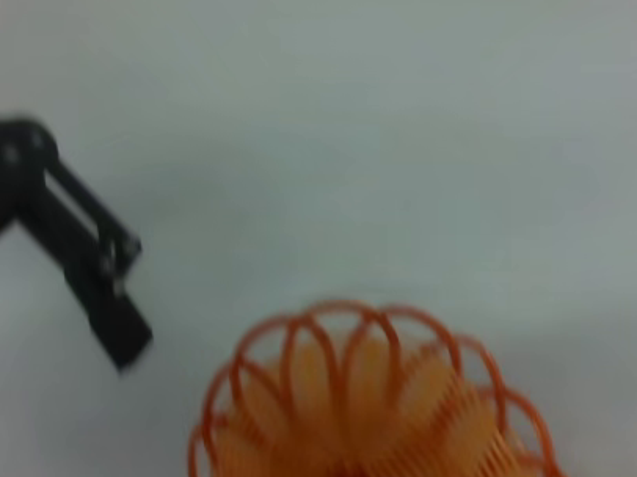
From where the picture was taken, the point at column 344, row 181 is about 47 cm away.
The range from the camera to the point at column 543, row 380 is 39 cm.
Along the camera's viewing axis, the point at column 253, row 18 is 56 cm out.
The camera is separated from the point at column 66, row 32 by 56 cm.
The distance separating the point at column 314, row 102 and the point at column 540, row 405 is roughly 21 cm.
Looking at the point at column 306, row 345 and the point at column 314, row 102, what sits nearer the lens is the point at column 306, row 345.
